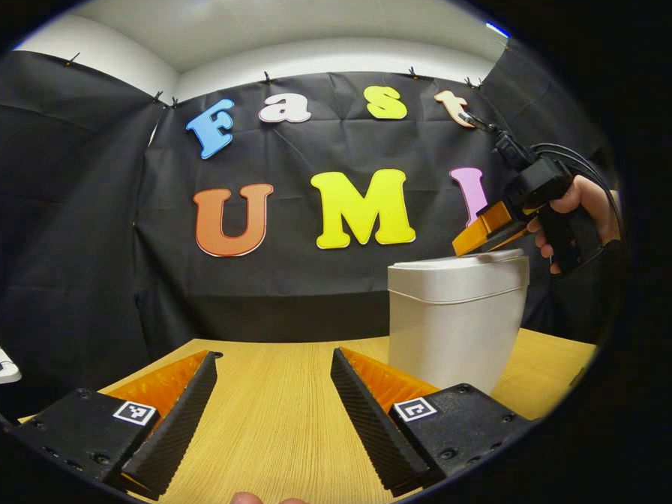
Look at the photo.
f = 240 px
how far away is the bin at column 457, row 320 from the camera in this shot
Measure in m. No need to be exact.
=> about 0.26 metres
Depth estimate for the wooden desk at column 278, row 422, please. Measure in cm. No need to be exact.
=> about 30 centimetres
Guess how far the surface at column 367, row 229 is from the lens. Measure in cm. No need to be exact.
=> about 87 centimetres
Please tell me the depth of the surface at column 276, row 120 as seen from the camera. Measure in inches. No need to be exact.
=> about 34 inches
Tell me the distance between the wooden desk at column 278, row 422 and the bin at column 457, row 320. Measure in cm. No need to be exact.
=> about 32 centimetres
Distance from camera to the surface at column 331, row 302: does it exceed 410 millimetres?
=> yes
